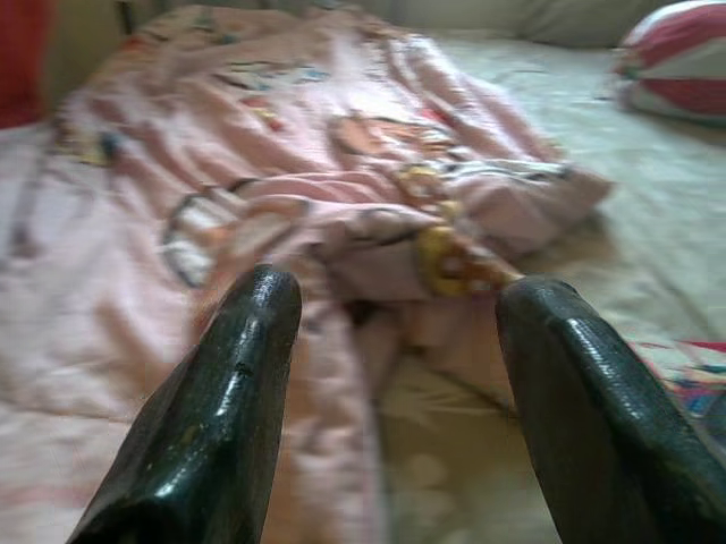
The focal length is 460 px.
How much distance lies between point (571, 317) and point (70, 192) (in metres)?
0.447

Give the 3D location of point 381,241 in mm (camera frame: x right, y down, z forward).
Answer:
(9, -16, 258)

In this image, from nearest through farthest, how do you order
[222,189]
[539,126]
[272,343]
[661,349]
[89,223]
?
[272,343]
[661,349]
[89,223]
[222,189]
[539,126]

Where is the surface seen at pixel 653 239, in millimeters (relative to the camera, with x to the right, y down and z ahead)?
(303, -31, 474)

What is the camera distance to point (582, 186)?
0.440 meters

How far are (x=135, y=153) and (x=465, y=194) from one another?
345mm

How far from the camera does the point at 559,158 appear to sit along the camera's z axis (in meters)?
0.571

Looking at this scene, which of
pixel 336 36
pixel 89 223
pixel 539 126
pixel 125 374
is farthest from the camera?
pixel 336 36

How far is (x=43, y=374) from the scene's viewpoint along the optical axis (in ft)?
0.844

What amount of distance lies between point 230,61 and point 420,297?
687 mm

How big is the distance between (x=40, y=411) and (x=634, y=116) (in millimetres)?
934

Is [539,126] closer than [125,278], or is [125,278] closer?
[125,278]

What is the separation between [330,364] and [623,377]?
164mm

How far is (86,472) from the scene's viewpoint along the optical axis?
0.225m

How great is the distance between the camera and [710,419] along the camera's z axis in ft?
0.930

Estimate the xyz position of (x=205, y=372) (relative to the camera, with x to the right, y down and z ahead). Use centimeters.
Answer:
(-2.2, 1.4, 6.2)

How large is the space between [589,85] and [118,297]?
3.138 feet

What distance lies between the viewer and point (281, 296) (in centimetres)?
9.0

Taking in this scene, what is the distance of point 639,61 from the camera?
791 mm

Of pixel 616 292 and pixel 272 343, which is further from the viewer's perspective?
pixel 616 292

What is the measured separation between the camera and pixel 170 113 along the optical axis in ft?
1.868

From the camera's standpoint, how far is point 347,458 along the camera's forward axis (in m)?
0.198

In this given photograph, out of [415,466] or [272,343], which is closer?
[272,343]
